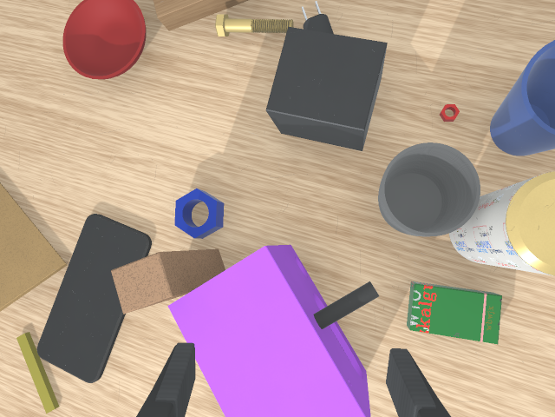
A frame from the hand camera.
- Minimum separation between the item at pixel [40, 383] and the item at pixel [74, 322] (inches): 0.2
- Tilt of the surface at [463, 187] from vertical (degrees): 1
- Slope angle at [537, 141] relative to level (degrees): 84
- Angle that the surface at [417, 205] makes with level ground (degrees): 0
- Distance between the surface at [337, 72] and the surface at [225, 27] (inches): 5.4
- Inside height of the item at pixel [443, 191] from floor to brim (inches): 3.3
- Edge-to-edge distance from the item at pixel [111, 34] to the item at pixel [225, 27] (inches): 2.6
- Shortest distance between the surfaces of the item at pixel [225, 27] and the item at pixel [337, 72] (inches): 1.1
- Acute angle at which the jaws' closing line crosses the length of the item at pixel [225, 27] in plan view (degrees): 5
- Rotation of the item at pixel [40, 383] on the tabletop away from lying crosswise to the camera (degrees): 61
